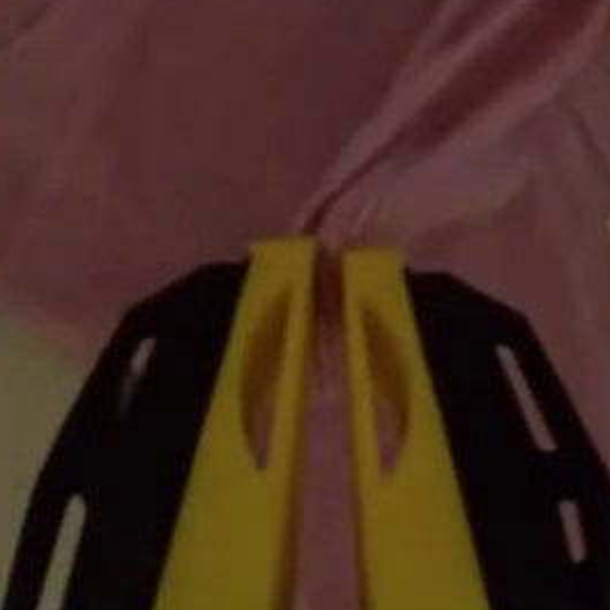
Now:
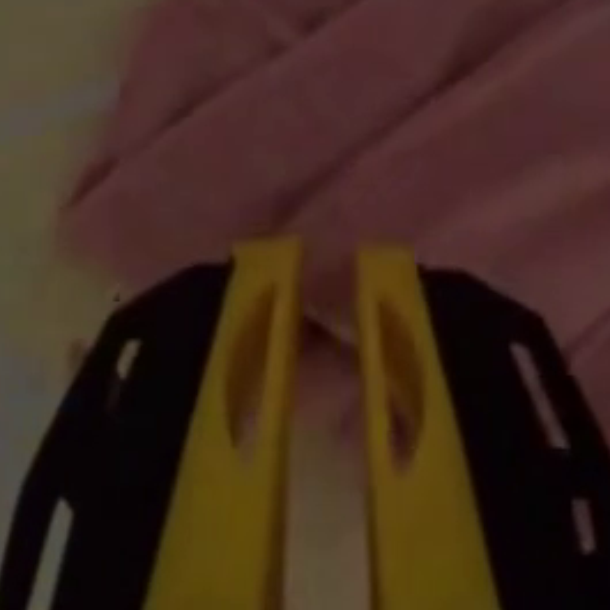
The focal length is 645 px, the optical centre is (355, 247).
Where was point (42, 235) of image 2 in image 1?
out of view
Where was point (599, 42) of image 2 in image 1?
[274, 12]
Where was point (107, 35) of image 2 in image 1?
out of view
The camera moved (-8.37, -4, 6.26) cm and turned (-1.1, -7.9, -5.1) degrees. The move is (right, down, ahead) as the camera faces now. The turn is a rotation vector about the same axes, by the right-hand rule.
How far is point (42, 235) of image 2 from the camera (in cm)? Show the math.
Same point in image 1: out of view, so can't triangulate
Estimated depth: about 19.1 cm
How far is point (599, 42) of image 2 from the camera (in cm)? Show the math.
Same point in image 1: (274, 12)
Lens distortion: too large to triangulate
Estimated depth: about 23.7 cm
